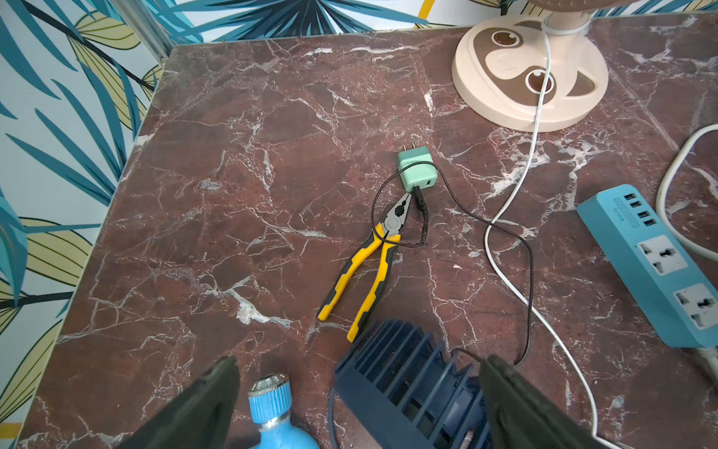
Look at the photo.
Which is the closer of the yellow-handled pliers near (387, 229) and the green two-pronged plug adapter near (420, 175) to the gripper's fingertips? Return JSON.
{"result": "yellow-handled pliers"}
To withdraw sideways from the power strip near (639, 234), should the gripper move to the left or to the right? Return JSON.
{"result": "left"}
